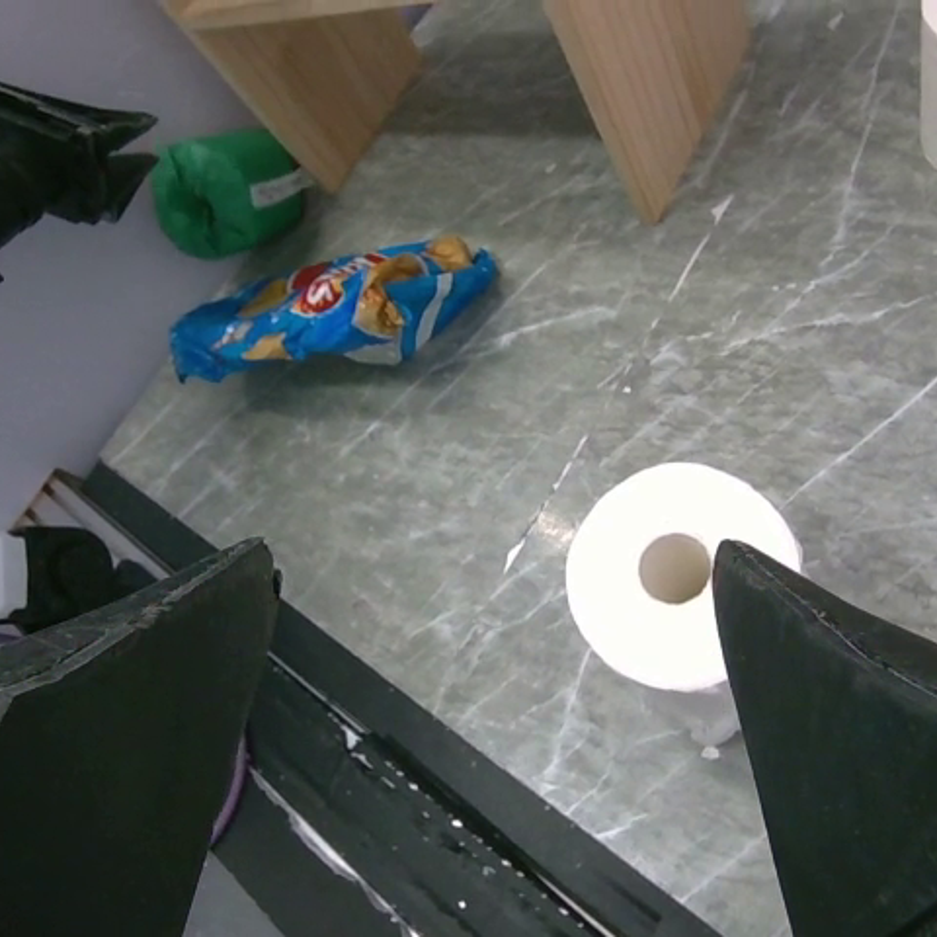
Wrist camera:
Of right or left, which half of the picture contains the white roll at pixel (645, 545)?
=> Right.
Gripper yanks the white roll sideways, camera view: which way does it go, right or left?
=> Left.
